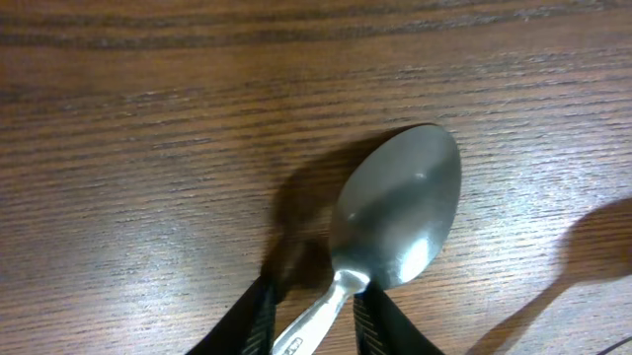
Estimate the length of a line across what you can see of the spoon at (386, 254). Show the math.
Real size ≈ 2.7 cm
Edges: (331, 230), (422, 270)
Apparent size = √((422 - 331)² + (270 - 230)²) = 99 px
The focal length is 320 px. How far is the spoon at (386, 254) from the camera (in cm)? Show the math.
Depth = focal length · real size / apparent size = 320 · 2.7 / 99 = 8.7 cm
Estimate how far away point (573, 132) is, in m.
0.087
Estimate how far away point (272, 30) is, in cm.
7.2
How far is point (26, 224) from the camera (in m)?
0.084
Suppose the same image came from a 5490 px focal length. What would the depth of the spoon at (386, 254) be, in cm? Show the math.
Depth = focal length · real size / apparent size = 5490 · 2.7 / 99 = 149.7 cm
